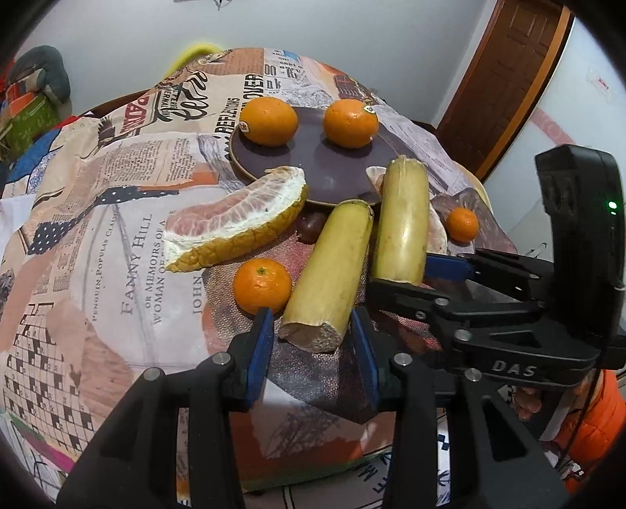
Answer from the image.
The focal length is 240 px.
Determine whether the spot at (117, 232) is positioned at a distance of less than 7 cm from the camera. No.
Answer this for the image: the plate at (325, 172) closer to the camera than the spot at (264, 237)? No.
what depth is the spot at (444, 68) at 141.3 cm.
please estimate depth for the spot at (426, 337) 14.4 cm.
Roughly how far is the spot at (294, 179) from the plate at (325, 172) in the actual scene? 7.7 cm.
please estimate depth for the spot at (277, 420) 10.1 cm.
